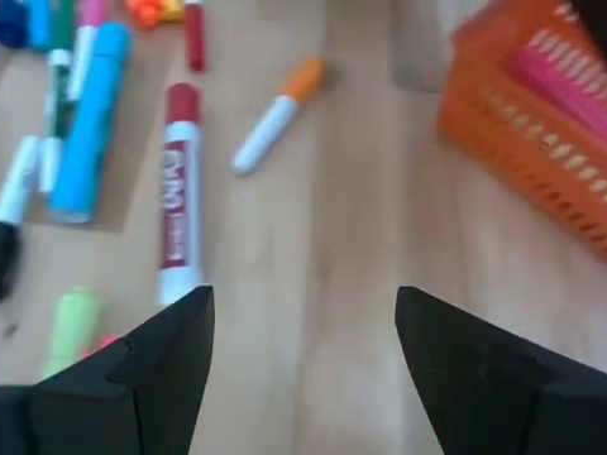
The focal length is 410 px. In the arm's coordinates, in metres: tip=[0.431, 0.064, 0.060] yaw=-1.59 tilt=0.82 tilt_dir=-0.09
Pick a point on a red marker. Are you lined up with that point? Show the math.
Red marker: at (180, 273)
Spot straight below the gripper: (278, 348)
Offset right in the image ≈ -0.042 m
Offset up in the image ≈ 0.026 m
Image right, in the arm's axes = (cos(yaw), sin(yaw)) = (cos(-1.59), sin(-1.59)) = (-0.019, -1.000)
Image up, in the arm's axes = (-sin(yaw), cos(yaw)) = (1.000, -0.019)
Move = offset right * image right + offset up * image up = -0.042 * (-0.019, -1.000) + 0.026 * (1.000, -0.019) = (0.027, 0.042) m
Target = tip + move = (0.431, 0.064) + (0.027, 0.042) = (0.458, 0.106) m
Distance to move = sqrt(0.027^2 + 0.042^2) = 0.050 m
Lined up (within 0.02 m)? 0.050 >= 0.02, so no
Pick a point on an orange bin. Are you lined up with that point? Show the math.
Orange bin: at (603, 196)
Spot straight below the gripper: (278, 348)
Offset right in the image ≈ 0.138 m
Offset up in the image ≈ 0.059 m
Image right, in the arm's axes = (cos(yaw), sin(yaw)) = (cos(-1.59), sin(-1.59)) = (-0.019, -1.000)
Image up, in the arm's axes = (-sin(yaw), cos(yaw)) = (1.000, -0.019)
Move = offset right * image right + offset up * image up = 0.138 * (-0.019, -1.000) + 0.059 * (1.000, -0.019) = (0.056, -0.139) m
Target = tip + move = (0.431, 0.064) + (0.056, -0.139) = (0.487, -0.075) m
Distance to move = sqrt(0.056^2 + (-0.139)^2) = 0.150 m
Lined up (within 0.02 m)? 0.150 >= 0.02, so no
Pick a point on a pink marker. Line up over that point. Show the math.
Pink marker: at (95, 19)
Spot straight below the gripper: (278, 348)
Offset right in the image ≈ -0.105 m
Offset up in the image ≈ 0.180 m
Image right, in the arm's axes = (cos(yaw), sin(yaw)) = (cos(-1.59), sin(-1.59)) = (-0.019, -1.000)
Image up, in the arm's axes = (-sin(yaw), cos(yaw)) = (1.000, -0.019)
Move = offset right * image right + offset up * image up = -0.105 * (-0.019, -1.000) + 0.180 * (1.000, -0.019) = (0.182, 0.102) m
Target = tip + move = (0.431, 0.064) + (0.182, 0.102) = (0.613, 0.166) m
Distance to move = sqrt(0.182^2 + 0.102^2) = 0.209 m
Lined up already (within 0.02 m)? 0.209 >= 0.02, so no
